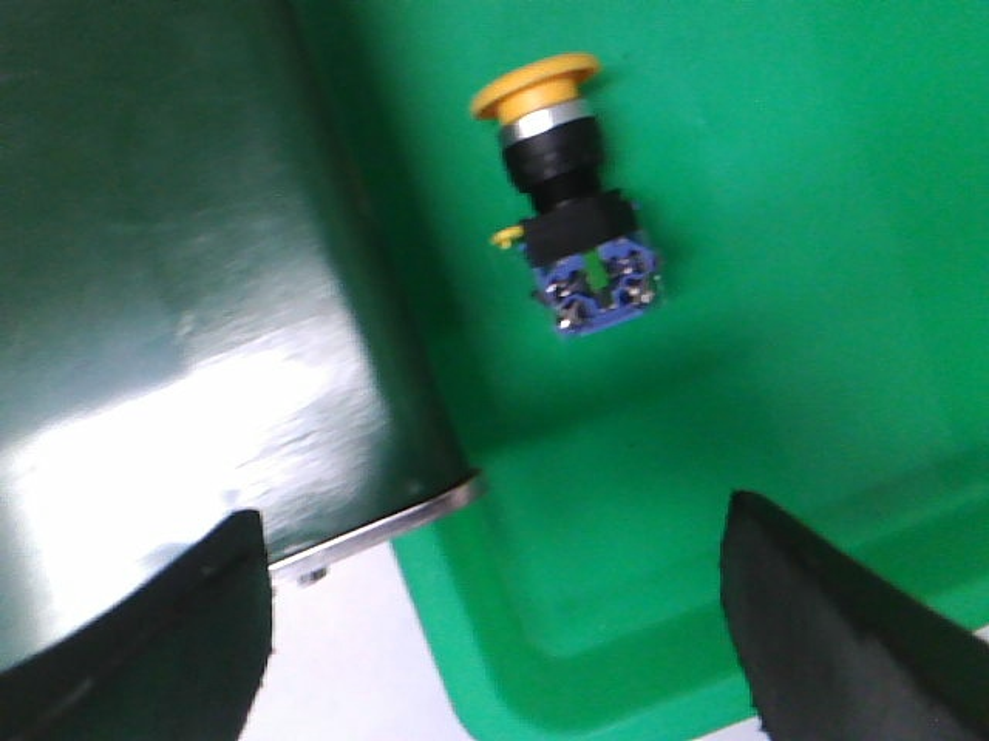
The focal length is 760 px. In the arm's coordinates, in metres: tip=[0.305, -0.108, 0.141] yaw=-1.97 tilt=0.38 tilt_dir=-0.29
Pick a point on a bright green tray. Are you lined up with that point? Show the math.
Bright green tray: at (798, 142)
Spot straight below the gripper: (522, 458)
Offset right in the picture ≈ 0.089 m
Offset up in the picture ≈ 0.100 m
Picture right, in the arm's axes = (cos(yaw), sin(yaw)) = (cos(-1.97), sin(-1.97)) = (-0.389, -0.921)
Picture up, in the arm's axes = (-sin(yaw), cos(yaw)) = (0.921, -0.389)
Move = offset right × picture right + offset up × picture up = 0.089 × (-0.389, -0.921) + 0.100 × (0.921, -0.389) = (0.057, -0.121) m
Goal = tip + move = (0.305, -0.108) + (0.057, -0.121) = (0.362, -0.229) m
Length of the move = √(0.057² + (-0.121)²) = 0.134 m
Lined up (within 0.02 m)? 0.134 ≥ 0.02, so no
